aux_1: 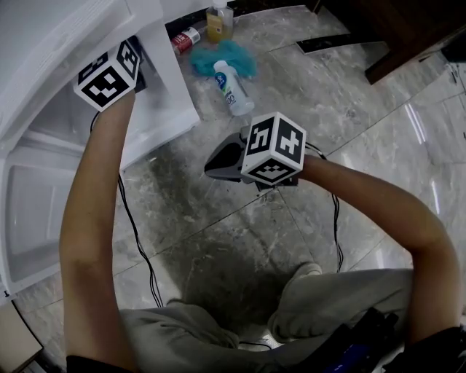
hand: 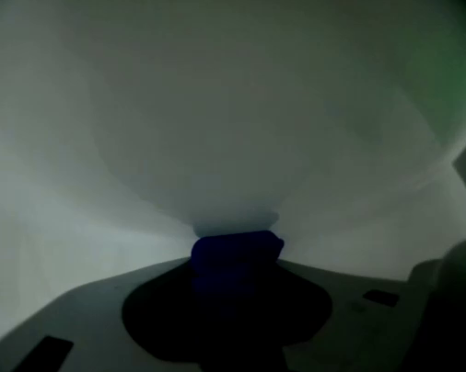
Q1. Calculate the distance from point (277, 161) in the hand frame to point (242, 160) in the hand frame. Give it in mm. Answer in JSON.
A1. {"answer_mm": 17}

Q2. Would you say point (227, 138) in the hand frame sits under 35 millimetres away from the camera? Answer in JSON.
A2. {"answer": false}

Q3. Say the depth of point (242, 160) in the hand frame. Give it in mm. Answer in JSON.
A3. {"answer_mm": 65}

